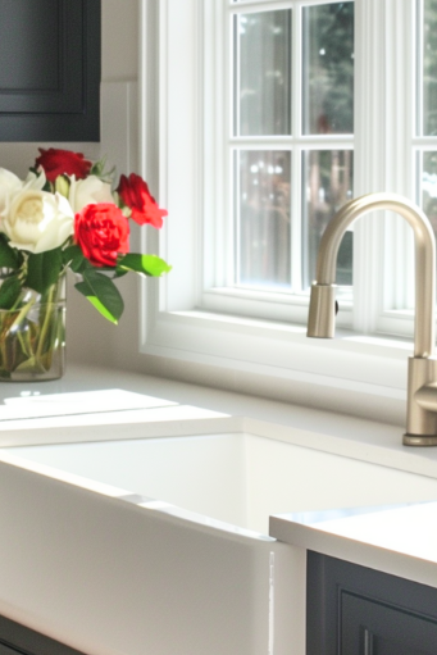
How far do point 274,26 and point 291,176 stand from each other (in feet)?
1.07

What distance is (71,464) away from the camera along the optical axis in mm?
2378

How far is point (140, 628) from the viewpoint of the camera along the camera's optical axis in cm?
192

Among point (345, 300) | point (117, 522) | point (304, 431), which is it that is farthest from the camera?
point (345, 300)

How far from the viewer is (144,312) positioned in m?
3.12

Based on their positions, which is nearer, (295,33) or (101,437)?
(101,437)

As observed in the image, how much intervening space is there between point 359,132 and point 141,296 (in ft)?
2.24

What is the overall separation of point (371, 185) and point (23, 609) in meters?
1.04

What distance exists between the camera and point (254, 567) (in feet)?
5.59

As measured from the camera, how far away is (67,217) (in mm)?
2725

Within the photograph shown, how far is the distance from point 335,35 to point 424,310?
0.87 meters

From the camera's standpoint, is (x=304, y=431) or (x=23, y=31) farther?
(x=23, y=31)

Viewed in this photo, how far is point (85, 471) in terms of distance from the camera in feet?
7.88

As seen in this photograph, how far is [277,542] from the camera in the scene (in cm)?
170

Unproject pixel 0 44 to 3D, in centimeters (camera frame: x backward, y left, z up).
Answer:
(-312, 48, 62)

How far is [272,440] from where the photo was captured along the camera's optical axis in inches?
96.9

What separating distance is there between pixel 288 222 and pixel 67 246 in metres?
0.50

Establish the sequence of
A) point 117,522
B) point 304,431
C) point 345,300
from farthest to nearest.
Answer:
1. point 345,300
2. point 304,431
3. point 117,522

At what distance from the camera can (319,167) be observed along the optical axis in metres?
2.92

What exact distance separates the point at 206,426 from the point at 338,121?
75 cm

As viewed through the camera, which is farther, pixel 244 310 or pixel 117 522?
pixel 244 310

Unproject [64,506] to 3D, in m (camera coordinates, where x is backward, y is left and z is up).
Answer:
(-2.07, 0.22, -0.26)

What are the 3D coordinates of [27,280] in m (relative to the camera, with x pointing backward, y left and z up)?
(-2.79, 0.38, 0.09)
